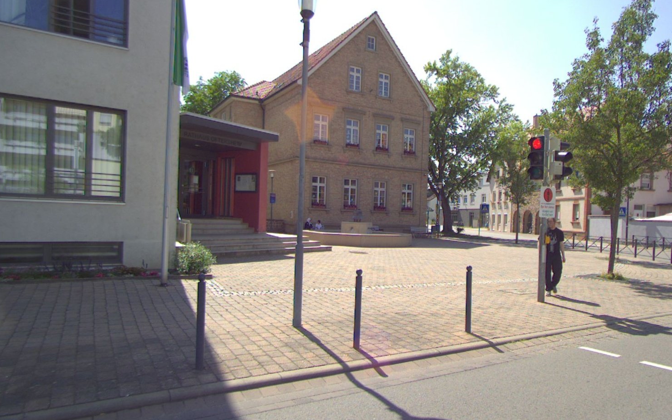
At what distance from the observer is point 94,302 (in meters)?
6.80

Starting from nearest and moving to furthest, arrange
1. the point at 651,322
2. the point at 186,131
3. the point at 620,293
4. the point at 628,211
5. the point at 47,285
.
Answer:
the point at 651,322, the point at 47,285, the point at 620,293, the point at 186,131, the point at 628,211

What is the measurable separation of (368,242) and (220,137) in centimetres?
892

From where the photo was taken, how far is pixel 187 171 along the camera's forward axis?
18493 mm

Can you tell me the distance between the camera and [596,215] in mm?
39923

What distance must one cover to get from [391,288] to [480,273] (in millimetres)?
4023

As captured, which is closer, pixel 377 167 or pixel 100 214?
pixel 100 214

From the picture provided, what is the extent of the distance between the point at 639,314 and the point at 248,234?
1137 centimetres

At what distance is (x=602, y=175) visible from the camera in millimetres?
12543

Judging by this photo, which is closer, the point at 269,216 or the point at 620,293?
the point at 620,293

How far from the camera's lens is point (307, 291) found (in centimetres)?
852

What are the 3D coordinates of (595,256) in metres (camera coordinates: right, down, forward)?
(12.02, 2.07, 20.10)

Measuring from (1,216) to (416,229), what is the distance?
28.7 meters

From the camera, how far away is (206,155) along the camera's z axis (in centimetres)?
1903

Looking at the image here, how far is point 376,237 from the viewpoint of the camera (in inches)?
881

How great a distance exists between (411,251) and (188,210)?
914 cm

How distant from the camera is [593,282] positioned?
11.2m

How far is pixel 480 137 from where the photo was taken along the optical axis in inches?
1773

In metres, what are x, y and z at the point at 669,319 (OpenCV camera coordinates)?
(5.52, 1.74, 7.09)

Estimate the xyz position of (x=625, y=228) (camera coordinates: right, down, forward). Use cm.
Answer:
(2410, 146, 3611)

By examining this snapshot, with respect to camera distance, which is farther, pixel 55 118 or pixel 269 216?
pixel 269 216

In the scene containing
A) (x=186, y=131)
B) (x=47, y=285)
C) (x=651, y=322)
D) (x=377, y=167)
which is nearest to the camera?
(x=651, y=322)

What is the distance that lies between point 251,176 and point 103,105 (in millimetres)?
8152
